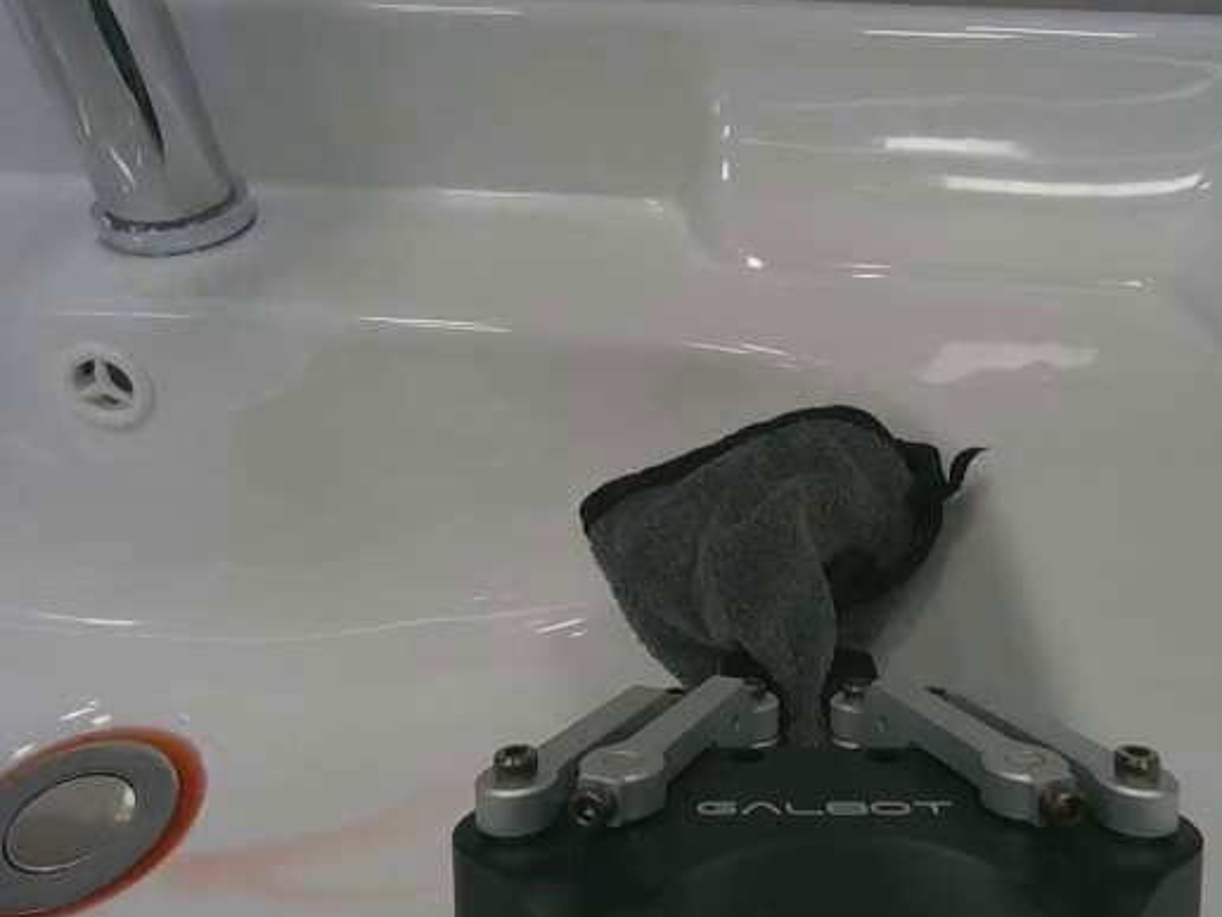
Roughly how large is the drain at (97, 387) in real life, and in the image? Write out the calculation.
Real size ≈ 2.6 cm
Opposite edges: (67, 387), (150, 387)
Size in the image = 150 - 67 = 83 px
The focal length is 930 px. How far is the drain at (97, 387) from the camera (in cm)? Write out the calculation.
Distance from the camera = focal length × real size / size in the image = 930 × 2.6 / 83 = 29.1 cm
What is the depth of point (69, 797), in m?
0.287
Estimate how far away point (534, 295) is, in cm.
30.3
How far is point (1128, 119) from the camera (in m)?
0.321
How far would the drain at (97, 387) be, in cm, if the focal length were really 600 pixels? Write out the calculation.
Distance from the camera = focal length × real size / size in the image = 600 × 2.6 / 83 = 18.8 cm
